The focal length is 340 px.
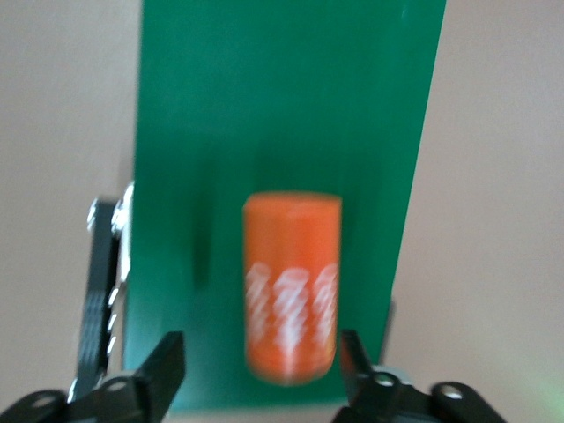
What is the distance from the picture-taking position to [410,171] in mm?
188

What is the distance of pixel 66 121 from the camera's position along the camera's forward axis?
21.5 centimetres

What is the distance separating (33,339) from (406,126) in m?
0.281

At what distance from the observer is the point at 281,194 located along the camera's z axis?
17.9 cm

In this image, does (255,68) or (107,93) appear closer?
(255,68)

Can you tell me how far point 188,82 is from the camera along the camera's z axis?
0.526 feet

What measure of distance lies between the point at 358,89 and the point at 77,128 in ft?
0.576

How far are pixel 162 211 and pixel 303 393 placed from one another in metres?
0.140

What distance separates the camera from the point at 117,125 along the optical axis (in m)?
0.221

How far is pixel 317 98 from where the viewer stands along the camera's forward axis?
172 millimetres

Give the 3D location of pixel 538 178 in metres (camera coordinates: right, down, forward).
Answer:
(0.223, -0.033, 0.298)

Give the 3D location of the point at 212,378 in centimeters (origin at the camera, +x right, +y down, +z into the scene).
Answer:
(-4.1, 9.4, 19.5)

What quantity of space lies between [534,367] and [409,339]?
15.1cm

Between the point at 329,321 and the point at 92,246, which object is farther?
the point at 92,246

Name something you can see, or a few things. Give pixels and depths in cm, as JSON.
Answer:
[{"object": "orange cylinder", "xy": [292, 295], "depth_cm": 14.6}]

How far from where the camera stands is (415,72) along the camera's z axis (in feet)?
0.584

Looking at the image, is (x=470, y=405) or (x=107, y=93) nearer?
(x=470, y=405)

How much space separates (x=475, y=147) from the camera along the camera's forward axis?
280 millimetres
